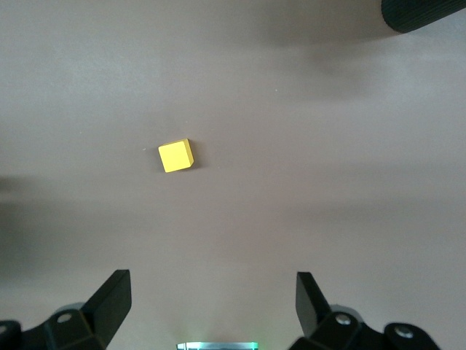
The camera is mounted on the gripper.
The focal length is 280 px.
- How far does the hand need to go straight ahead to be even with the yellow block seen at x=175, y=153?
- 14.2 in
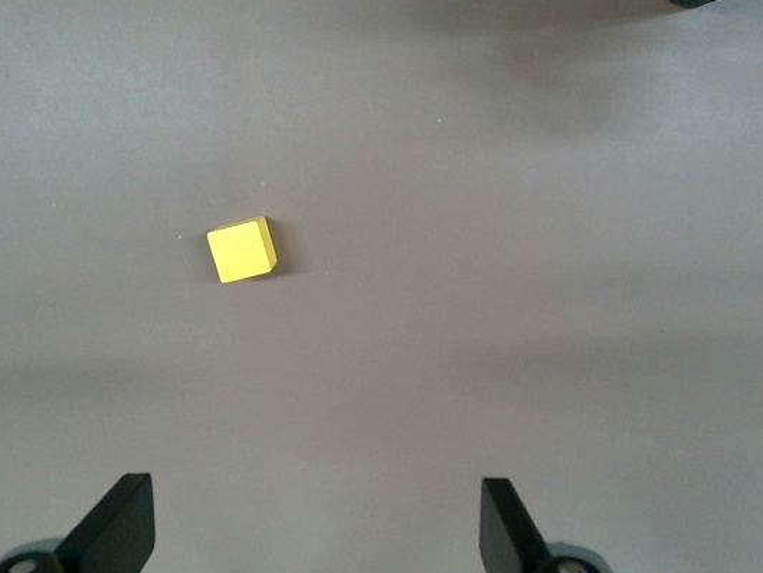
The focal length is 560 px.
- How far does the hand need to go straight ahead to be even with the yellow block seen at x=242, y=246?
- 14.2 in
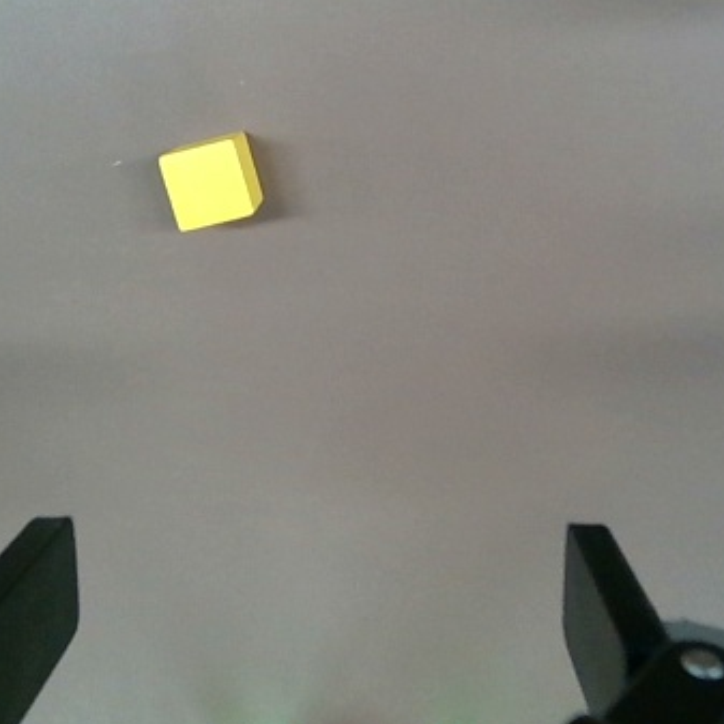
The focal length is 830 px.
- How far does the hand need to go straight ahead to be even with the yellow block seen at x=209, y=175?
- 14.2 in
